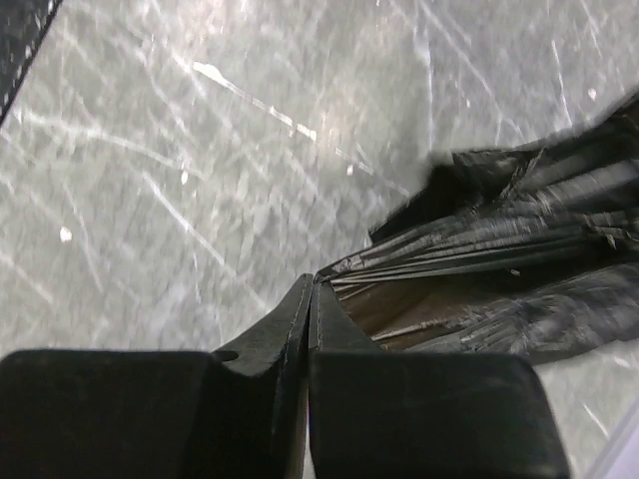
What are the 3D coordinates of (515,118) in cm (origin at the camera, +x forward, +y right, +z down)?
(37.6, 18.2, -11.5)

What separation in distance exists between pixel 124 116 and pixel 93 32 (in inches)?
2.51

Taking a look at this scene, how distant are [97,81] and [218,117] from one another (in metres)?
0.09

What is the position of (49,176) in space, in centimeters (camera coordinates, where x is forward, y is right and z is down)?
(30.9, -22.1, -4.9)

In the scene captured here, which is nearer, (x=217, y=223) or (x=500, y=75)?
(x=217, y=223)

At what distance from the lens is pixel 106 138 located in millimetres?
312

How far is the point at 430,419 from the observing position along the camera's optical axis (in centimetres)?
3.0

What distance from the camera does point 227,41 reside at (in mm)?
316

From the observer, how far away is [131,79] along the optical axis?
30.8cm

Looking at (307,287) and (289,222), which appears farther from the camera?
(289,222)

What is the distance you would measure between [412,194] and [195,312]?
22.7cm

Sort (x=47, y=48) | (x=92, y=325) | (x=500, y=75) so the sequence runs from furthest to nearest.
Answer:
(x=500, y=75)
(x=92, y=325)
(x=47, y=48)

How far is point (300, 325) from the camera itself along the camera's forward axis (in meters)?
0.10

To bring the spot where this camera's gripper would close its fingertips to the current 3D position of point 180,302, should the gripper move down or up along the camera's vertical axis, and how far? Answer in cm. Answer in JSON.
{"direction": "down", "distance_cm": 4.0}

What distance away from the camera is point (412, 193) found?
370 mm

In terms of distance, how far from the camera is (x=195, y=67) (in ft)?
1.03

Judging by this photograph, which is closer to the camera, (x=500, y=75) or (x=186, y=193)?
(x=186, y=193)

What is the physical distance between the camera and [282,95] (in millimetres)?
331

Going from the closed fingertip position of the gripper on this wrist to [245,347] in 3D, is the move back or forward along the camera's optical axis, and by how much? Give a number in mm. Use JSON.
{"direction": "back", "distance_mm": 67}

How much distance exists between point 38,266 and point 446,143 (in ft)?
1.22

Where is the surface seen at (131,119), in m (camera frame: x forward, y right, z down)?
(0.313, -0.157, -0.095)

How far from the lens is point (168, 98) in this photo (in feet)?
1.03

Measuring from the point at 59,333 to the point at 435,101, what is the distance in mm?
389

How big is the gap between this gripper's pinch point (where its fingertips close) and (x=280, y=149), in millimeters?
215

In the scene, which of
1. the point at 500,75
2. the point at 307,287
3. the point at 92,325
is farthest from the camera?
the point at 500,75

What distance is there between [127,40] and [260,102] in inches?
4.33

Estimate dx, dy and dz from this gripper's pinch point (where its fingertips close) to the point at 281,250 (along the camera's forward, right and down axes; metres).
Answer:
(0.207, -0.036, -0.006)
